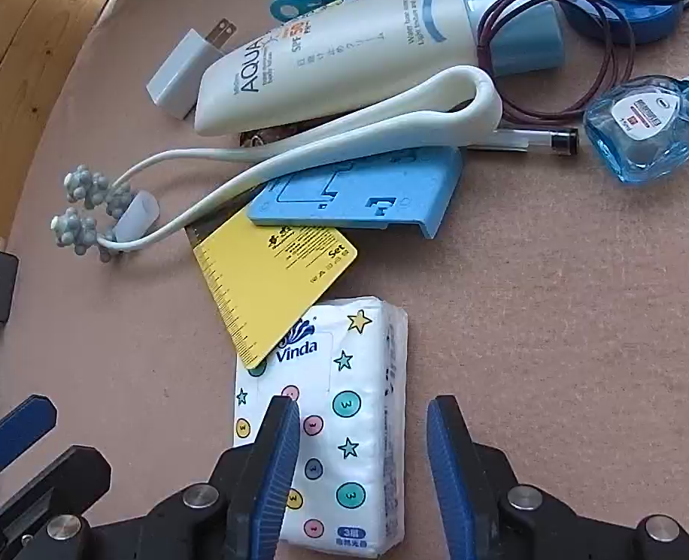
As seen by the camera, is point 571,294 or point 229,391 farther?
point 229,391

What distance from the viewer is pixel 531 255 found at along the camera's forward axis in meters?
0.130

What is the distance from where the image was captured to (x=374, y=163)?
151 mm

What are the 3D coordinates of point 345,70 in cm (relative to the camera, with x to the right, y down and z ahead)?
(0.0, -7.0, 14.5)

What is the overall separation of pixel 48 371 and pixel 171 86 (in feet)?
0.705

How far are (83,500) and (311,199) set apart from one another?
0.131m

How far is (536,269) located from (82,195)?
0.235 meters

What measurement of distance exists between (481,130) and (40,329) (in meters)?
0.336

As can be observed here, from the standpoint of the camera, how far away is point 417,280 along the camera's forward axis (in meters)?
0.149

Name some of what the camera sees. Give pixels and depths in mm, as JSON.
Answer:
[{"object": "tissue pack", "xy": [337, 422], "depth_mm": 127}]

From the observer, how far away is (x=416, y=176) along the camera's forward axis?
13.9 cm

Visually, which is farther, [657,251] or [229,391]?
[229,391]

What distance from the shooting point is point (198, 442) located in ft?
0.607

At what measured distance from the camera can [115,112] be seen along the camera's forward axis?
0.316 metres

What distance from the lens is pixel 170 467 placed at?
19.2 centimetres

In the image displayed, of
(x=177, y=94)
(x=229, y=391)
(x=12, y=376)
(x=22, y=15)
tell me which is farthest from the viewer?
(x=22, y=15)

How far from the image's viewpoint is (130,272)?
24.2 centimetres

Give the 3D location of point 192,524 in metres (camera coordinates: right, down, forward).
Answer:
(-0.027, 0.042, 0.069)
